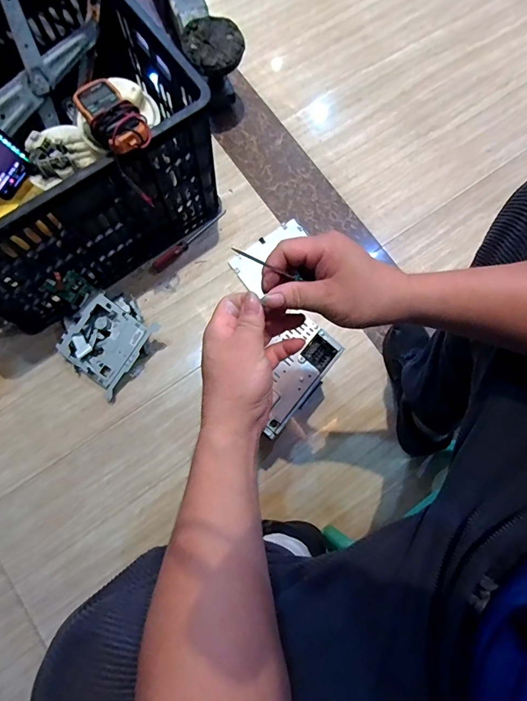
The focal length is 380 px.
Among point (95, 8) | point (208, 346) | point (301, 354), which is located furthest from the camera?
point (95, 8)

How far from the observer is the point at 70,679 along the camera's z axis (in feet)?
0.813

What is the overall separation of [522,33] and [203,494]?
138.5cm

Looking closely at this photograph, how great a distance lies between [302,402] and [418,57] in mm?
959

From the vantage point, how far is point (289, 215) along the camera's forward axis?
0.844 metres

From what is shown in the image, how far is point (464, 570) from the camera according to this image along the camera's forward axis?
33.5 cm

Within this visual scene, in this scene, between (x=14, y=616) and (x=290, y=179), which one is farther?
(x=290, y=179)

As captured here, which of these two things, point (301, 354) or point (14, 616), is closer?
point (301, 354)

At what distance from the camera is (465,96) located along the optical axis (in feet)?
3.100

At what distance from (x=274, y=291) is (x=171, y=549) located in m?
0.211

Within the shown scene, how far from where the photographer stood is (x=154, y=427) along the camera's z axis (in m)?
0.742

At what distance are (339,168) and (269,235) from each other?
24.0cm

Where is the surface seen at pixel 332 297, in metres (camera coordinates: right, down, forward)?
(0.057, -0.044, 0.312)

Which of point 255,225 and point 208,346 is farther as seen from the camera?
point 255,225

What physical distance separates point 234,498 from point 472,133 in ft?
3.435

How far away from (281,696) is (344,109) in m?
1.066

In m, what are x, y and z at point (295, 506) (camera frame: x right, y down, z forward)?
(0.060, 0.294, 0.706)

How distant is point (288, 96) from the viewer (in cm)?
90.3

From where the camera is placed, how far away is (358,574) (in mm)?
353

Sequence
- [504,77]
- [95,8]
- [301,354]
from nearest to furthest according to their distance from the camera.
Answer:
[301,354] → [95,8] → [504,77]

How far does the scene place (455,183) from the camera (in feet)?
2.895

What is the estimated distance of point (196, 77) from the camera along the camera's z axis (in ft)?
1.881

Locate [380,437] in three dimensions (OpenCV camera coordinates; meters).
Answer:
(0.230, 0.171, 0.734)
